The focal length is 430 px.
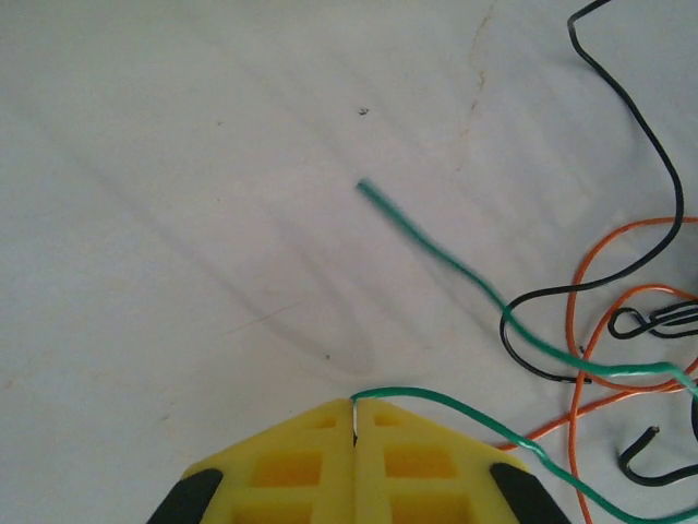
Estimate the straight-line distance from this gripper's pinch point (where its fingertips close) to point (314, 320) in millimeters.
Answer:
41

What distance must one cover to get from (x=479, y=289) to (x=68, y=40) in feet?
0.469

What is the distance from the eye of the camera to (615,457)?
0.463ft

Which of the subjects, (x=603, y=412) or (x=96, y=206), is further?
(x=603, y=412)

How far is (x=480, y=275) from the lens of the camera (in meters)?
0.137

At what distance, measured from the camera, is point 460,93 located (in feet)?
0.457

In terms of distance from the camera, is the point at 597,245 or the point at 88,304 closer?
the point at 88,304

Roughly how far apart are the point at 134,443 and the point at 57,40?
0.117 metres

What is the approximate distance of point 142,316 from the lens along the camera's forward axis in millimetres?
122

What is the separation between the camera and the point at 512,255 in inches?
5.48

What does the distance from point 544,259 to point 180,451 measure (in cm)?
12.7

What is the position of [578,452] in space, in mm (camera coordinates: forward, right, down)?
(139, 75, 63)

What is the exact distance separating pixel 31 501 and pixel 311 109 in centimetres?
13.5

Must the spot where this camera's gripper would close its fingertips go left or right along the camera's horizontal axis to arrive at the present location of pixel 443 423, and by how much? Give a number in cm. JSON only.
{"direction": "right", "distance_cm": 2.8}

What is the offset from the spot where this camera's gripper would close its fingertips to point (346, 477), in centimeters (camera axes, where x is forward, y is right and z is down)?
(-3.1, -0.2, -0.3)

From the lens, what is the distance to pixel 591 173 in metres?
0.145

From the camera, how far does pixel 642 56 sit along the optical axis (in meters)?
0.150

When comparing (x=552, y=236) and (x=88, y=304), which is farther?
(x=552, y=236)

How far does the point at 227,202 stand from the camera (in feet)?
0.416

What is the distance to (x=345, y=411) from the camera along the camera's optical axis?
0.085m

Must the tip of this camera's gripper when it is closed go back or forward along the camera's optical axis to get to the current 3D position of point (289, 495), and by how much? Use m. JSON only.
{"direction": "back", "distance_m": 0.034}

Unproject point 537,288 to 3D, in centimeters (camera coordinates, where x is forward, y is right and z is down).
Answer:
(14.0, 6.1, 0.9)

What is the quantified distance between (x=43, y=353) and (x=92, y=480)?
3.8 cm

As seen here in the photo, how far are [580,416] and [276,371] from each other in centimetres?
10.0

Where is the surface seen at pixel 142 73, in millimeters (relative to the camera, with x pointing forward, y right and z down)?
(125, -61, -55)
